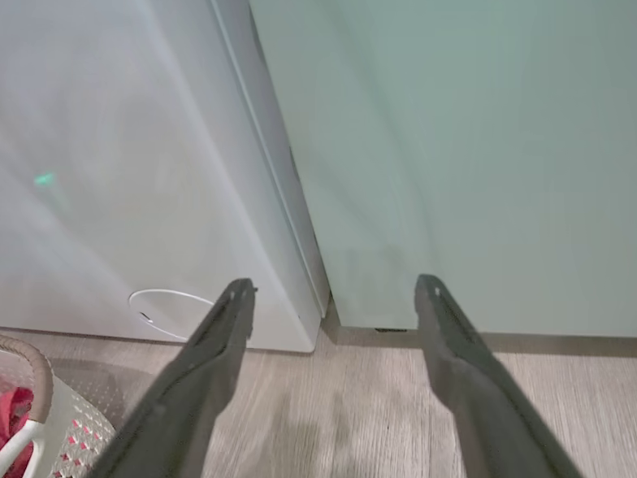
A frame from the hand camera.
Query: Next: pixel (309, 242) or pixel (510, 63), which is closer to the camera?
Result: pixel (510, 63)
Query: How far would I have to move to get from pixel (309, 242) to pixel (433, 189) in a straight line? [centimetres] Leave out the unit.
Result: 11.4
Query: Which one is deeper in the image, pixel (47, 65) or pixel (60, 330)?
Result: pixel (60, 330)
Query: What's the depth of pixel (461, 266) in this frame? [centimetres] Leave out the unit.
Result: 25.7
